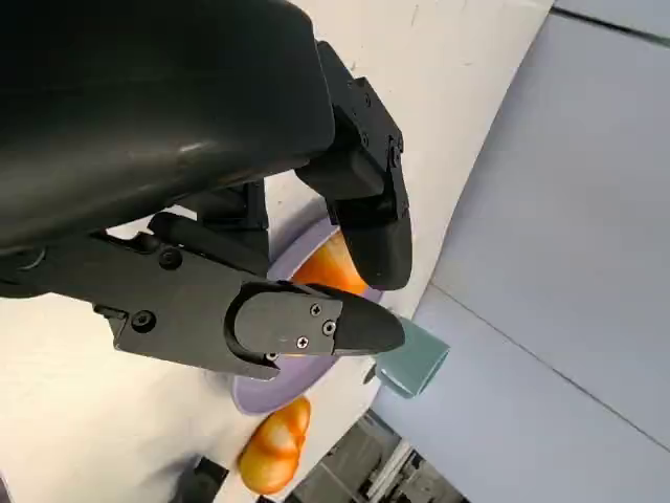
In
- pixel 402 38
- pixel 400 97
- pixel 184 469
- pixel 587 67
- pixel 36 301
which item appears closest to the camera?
pixel 36 301

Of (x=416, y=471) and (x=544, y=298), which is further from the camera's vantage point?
(x=416, y=471)

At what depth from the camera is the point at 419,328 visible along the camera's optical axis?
0.554 m

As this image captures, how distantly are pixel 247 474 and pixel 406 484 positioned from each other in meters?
4.490

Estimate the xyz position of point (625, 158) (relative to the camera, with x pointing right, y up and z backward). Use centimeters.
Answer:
(30.5, 10.2, -43.7)

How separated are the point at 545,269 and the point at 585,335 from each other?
9.8cm

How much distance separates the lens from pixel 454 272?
640 mm

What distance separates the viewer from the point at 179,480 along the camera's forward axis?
0.358 metres

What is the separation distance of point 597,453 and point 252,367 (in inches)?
25.46

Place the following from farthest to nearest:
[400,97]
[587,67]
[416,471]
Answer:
[416,471] > [587,67] > [400,97]

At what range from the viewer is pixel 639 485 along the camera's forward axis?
53.9 centimetres

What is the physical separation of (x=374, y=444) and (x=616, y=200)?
465.1 cm

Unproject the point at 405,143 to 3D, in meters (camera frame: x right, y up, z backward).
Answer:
(0.055, 0.094, -0.352)

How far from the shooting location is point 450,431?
0.760m

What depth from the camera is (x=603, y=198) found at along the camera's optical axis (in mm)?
464

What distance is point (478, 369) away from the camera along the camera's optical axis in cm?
66.7

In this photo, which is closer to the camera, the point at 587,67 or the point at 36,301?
the point at 36,301

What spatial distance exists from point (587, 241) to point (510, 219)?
96 mm

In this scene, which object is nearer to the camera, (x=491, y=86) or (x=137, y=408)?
(x=137, y=408)

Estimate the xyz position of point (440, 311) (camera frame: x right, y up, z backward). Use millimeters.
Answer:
(165, -98, -686)

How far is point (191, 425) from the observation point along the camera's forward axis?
323 mm

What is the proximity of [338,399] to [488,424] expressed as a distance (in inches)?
10.39

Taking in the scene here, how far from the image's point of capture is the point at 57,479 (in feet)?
0.758
